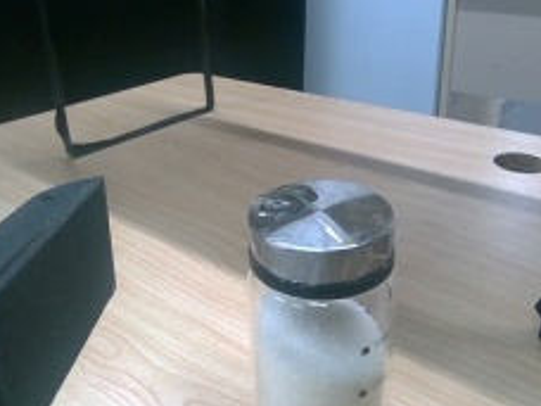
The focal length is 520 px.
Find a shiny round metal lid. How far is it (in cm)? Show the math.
Position in the image: (319, 219)
Endpoints: (252, 238), (392, 238)
Span in the image = 392 − 252 = 140 px
Physical span ≈ 6.0 cm
Distance = focal length × physical span ÷ span in the image = 520 × 6.0 ÷ 140 = 22.3 cm
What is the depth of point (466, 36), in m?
1.693
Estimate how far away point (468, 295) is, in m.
0.382
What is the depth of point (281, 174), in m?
0.594
